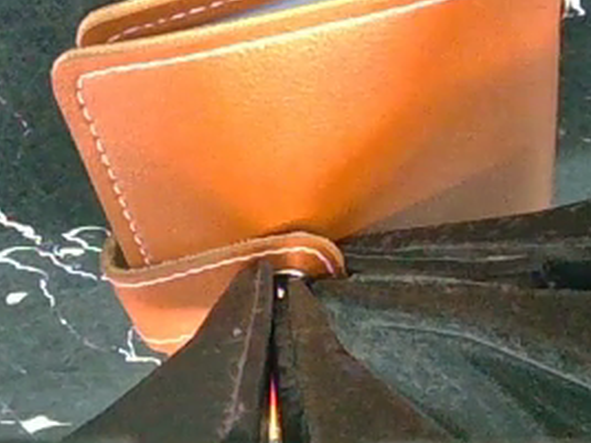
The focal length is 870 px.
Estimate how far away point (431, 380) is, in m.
0.128
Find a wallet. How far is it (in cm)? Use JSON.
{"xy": [248, 124], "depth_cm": 12.7}
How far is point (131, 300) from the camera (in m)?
0.148
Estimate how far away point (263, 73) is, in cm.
12.2
